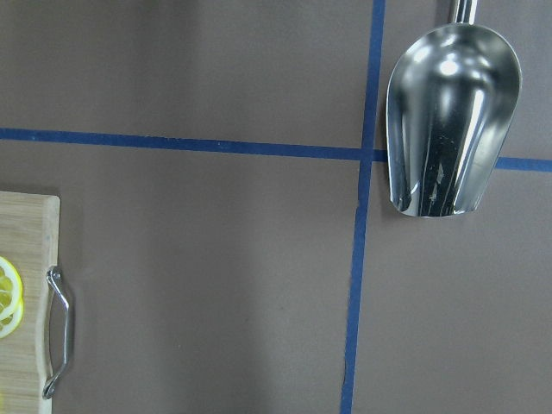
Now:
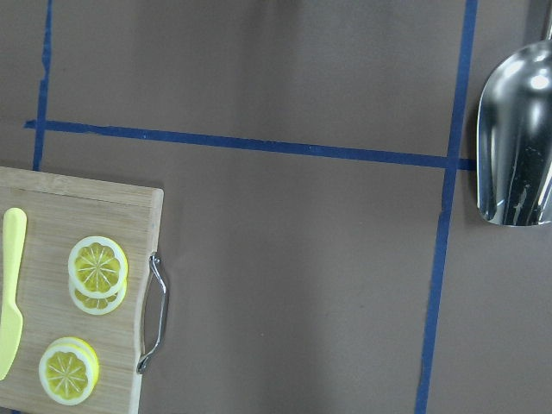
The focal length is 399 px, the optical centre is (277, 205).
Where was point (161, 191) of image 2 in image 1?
[56, 198]
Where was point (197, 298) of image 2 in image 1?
[105, 313]
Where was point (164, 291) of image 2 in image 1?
[67, 308]
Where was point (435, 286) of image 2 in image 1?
[355, 283]
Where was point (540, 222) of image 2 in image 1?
[454, 211]
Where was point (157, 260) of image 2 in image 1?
[57, 275]
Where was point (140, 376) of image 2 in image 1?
[48, 400]
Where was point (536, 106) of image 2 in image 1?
[447, 92]
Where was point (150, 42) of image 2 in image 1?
[31, 30]
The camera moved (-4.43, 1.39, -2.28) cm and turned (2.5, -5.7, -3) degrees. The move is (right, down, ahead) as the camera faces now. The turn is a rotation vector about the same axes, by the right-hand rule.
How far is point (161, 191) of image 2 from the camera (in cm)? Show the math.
Same point in image 1: (56, 198)
Lens distortion: small
Corrected for the turn = (56, 198) rotated by (-2.5, 5.7, 3) degrees = (106, 205)
Parallax in x = 106 - 161 = -55 px
Pixels from centre = 106 - 277 = -171 px
Depth = (focal length * move right - pixels from centre * move ahead) / parallax = (399 * (-4.43) - (-171) * (-2.28)) / (-55) = (-1767.57 - 389.88) / (-55) = -2157.45 / (-55) = 39.2 cm
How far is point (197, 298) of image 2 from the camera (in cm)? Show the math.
Same point in image 1: (105, 313)
Lens distortion: small
Corrected for the turn = (105, 313) rotated by (-2.5, 5.7, 3) degrees = (143, 320)
Parallax in x = 143 - 197 = -54 px
Pixels from centre = 143 - 277 = -134 px
Depth = (focal length * move right - pixels from centre * move ahead) / parallax = (399 * (-4.43) - (-134) * (-2.28)) / (-54) = (-1767.57 - 305.52) / (-54) = -2073.09 / (-54) = 38.4 cm
